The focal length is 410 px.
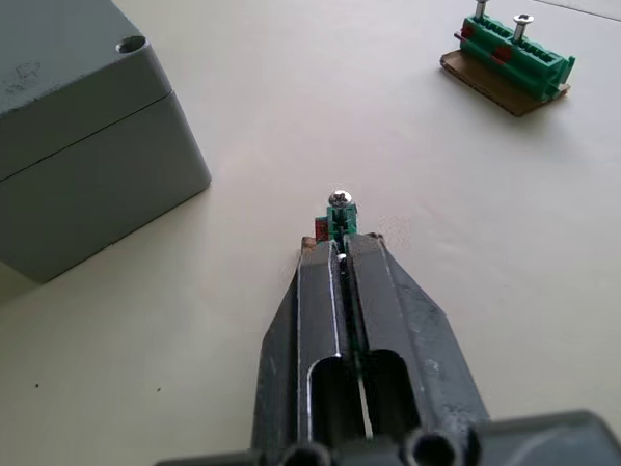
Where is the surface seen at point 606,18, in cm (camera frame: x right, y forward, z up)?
(13.9, 18.7, 10.1)

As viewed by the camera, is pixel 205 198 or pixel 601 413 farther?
pixel 205 198

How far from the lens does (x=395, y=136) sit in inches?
5.98

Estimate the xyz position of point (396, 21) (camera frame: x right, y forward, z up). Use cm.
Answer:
(4.1, 19.4, 10.2)

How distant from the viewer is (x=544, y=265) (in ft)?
0.386

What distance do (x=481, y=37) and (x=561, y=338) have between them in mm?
122

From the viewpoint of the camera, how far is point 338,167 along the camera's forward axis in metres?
0.145

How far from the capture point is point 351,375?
67 millimetres

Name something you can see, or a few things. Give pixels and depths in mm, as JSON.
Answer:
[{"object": "green screw block", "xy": [339, 222], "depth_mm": 115}]

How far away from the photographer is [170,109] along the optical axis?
12.1 cm

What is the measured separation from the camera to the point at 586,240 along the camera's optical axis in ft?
0.398

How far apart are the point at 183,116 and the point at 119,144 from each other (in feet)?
0.068

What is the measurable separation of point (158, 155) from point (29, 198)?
3.8 cm

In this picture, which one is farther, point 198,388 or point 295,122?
point 295,122

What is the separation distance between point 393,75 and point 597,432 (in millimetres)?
156

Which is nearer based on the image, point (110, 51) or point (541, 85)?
point (110, 51)

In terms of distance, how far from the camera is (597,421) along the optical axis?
0.154ft

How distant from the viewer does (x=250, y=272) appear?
0.129 metres
